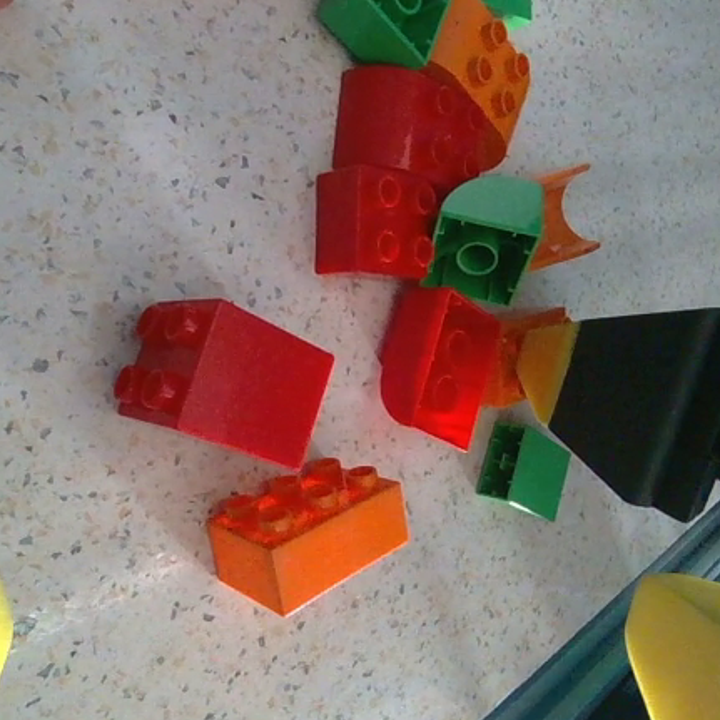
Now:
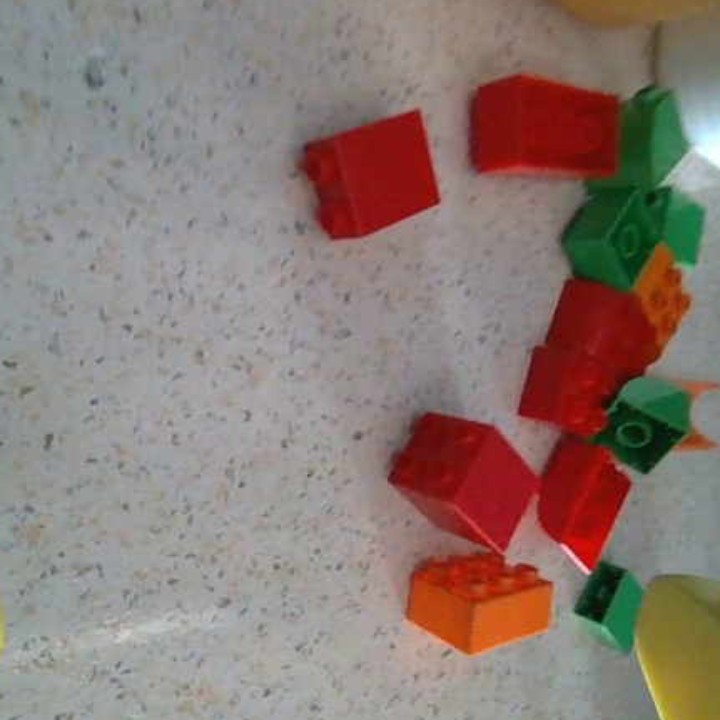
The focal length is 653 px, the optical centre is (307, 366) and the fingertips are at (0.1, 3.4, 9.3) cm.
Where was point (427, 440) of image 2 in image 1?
[150, 345]
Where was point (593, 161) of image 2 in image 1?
out of view
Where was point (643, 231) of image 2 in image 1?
out of view
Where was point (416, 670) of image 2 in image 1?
[260, 633]
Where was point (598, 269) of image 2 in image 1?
[376, 44]
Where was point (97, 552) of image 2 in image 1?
out of view
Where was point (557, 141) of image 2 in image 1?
out of view
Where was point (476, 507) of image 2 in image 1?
[221, 422]
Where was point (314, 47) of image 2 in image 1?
out of view
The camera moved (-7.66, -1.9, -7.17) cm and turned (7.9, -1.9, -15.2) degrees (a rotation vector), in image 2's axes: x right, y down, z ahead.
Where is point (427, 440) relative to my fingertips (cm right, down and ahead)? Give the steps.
Match in image 1: (150, 345)
Lens distortion: small
With the camera's turn undone = (150, 345) rotated by (-7.9, 1.9, 15.2) degrees = (171, 397)
Parallax in x = 171 - 427 = -256 px
Pixels from centre = 171 - 307 = -136 px
Depth = (focal length * move right - pixels from centre * move ahead) / parallax = (653 * (-7.66) - (-136) * (-7.17)) / (-256) = (-5001.98 - 975.12) / (-256) = -5977.1 / (-256) = 23.3 cm
Right of the camera = (x - centre x) * depth / focal length = (427 - 307) * 23.3 / 653 = 4.3 cm
Down from the camera = (y - centre y) * depth / focal length = (440 - 366) * 23.3 / 653 = 2.6 cm
From the fingertips = (right, down, depth) - fingertips = (4.3, 2.6, 23.3) - (0.1, 3.4, 9.3) = (4.2, -0.8, 14.0) cm
If I closed now, would that point be between the fingertips? no
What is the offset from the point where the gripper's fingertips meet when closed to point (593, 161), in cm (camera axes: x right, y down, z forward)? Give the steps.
Match in image 1: out of view, so can't triangulate
Depth by eye ≈ 25.2 cm
Right of the camera ≈ 11.2 cm
Down from the camera ≈ -8.0 cm
From the fingertips = (right, down, depth) - fingertips = (11.2, -8.0, 25.2) - (0.1, 3.4, 9.3) = (11.1, -11.4, 15.9) cm
If I closed now, would that point be between the fingertips? no
